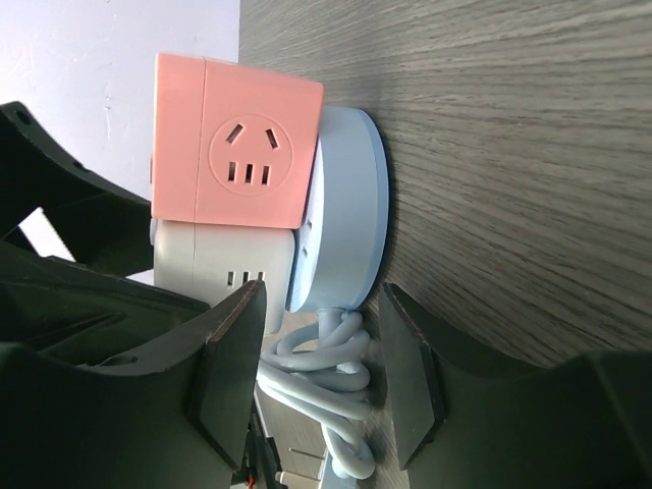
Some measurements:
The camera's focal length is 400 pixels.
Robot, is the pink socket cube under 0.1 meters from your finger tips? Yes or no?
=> Yes.
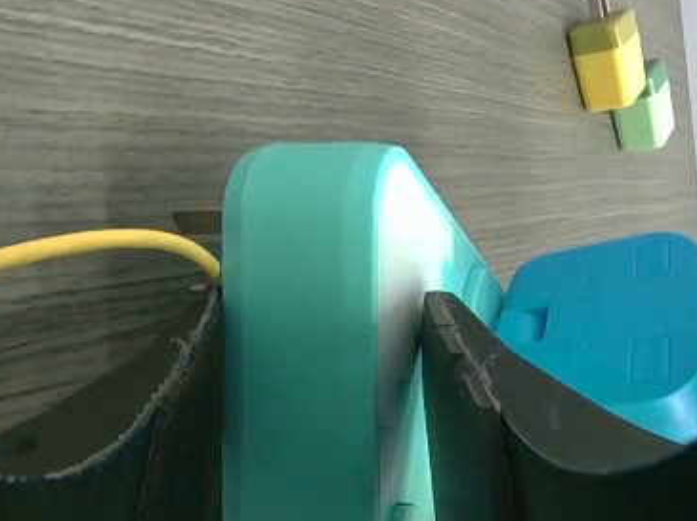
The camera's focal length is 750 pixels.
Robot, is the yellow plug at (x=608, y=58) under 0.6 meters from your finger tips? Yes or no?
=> Yes.
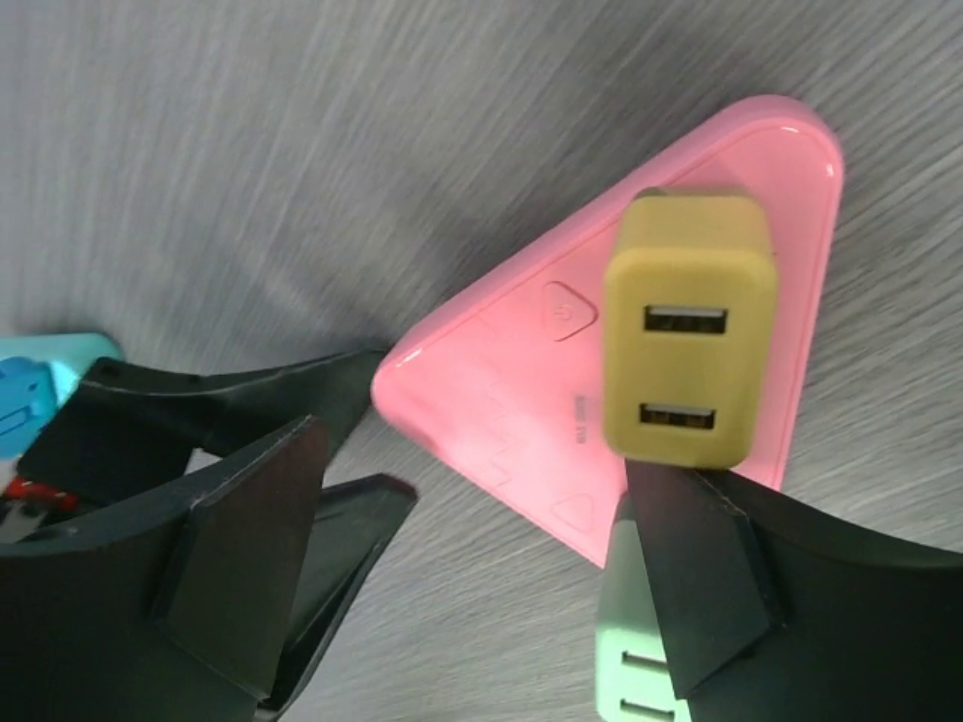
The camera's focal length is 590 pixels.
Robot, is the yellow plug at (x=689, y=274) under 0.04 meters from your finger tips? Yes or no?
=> No.
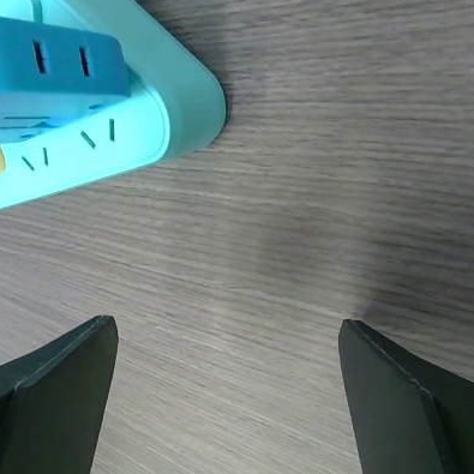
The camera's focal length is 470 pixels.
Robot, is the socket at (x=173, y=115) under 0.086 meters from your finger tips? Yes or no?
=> Yes.
